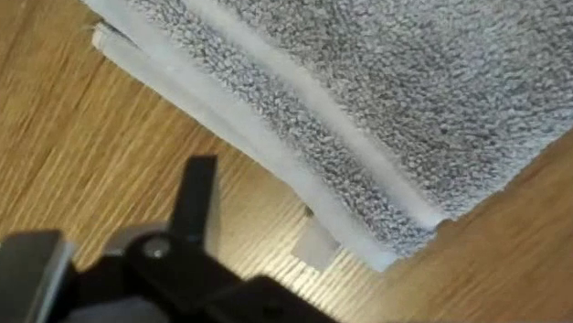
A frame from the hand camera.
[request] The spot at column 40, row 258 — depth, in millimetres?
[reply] 109 mm
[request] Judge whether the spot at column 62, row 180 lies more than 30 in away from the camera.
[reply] No
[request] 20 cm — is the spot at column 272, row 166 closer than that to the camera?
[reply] No
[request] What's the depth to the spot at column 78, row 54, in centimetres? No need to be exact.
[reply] 29 cm
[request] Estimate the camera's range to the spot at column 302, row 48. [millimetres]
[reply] 250 mm
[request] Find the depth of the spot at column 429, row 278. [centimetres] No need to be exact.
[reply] 30 cm
